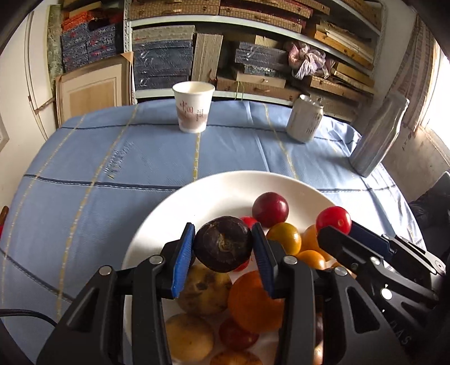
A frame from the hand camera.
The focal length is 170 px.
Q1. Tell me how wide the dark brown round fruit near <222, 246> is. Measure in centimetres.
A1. Something like 3.8 cm.

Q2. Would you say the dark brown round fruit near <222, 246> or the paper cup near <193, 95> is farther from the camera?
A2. That would be the paper cup.

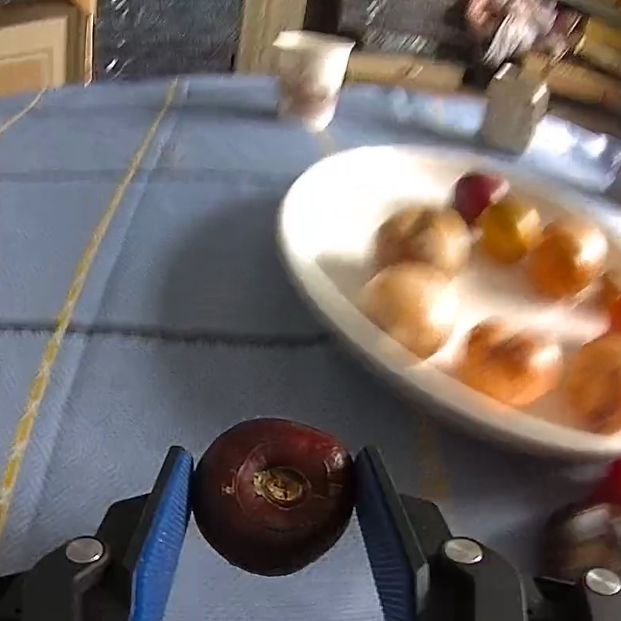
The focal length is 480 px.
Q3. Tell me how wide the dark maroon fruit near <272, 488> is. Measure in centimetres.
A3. Something like 3.8 cm.

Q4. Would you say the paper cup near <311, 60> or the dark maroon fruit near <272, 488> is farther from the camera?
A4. That would be the paper cup.

